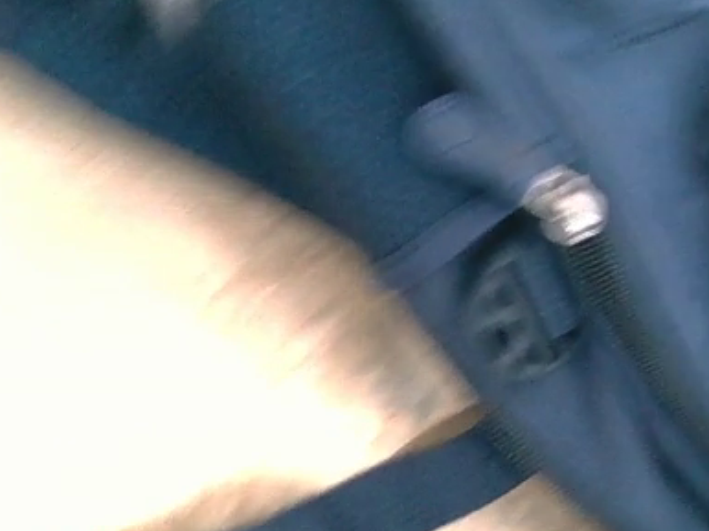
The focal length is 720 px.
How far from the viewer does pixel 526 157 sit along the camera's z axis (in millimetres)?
155

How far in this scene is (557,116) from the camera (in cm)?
15.8

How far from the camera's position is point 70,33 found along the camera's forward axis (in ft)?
0.547

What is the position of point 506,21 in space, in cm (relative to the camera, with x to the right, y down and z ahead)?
(3.4, -5.3, 15.8)

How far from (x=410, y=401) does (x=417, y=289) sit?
0.175 ft

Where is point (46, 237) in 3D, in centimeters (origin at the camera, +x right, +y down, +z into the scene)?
(-7.0, -0.6, 17.4)

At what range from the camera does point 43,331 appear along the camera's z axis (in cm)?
17.2

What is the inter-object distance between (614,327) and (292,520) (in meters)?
0.095

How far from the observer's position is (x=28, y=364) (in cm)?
17.0

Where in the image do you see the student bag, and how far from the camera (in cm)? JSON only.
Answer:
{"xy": [682, 155], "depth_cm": 16.2}

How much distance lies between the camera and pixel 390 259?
0.157 metres

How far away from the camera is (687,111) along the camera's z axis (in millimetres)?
163

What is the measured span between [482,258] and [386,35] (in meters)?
0.052

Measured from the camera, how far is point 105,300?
0.177 meters

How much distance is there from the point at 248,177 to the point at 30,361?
6.6cm
